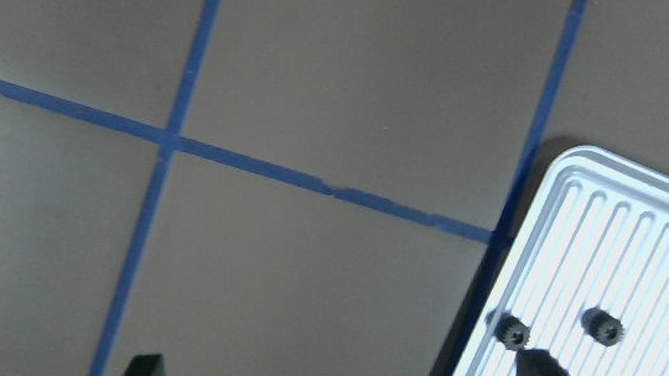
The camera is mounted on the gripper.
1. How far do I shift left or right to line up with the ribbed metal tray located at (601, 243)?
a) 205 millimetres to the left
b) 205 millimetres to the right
b
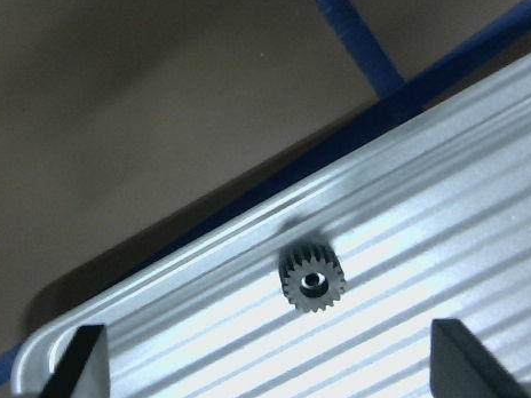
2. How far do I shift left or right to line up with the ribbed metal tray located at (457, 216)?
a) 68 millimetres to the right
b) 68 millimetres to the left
a
